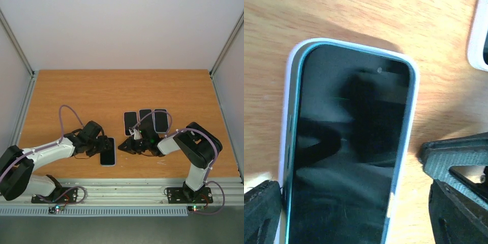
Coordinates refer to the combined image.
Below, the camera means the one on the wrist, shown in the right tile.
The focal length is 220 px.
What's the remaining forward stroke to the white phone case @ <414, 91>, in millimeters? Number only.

45

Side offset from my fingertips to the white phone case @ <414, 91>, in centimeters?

right: 3.2

